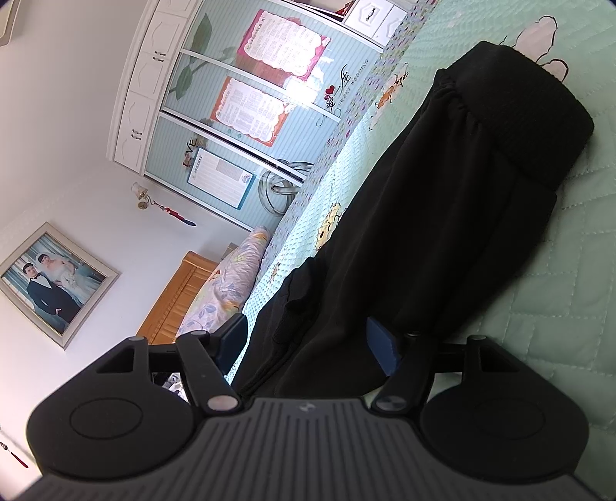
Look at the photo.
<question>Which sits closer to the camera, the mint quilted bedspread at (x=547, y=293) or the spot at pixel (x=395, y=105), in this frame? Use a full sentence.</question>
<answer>The nearer to the camera, of the mint quilted bedspread at (x=547, y=293) and the spot at pixel (x=395, y=105), is the mint quilted bedspread at (x=547, y=293).</answer>
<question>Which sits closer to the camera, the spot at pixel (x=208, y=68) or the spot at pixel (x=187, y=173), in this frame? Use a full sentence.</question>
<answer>The nearer to the camera, of the spot at pixel (x=208, y=68) and the spot at pixel (x=187, y=173), is the spot at pixel (x=208, y=68).</answer>
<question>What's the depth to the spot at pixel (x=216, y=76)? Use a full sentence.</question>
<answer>The depth at the spot at pixel (x=216, y=76) is 6.8 feet.</answer>
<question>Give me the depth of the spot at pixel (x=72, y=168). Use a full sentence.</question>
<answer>In camera coordinates, the spot at pixel (x=72, y=168) has a depth of 6.8 feet.</answer>
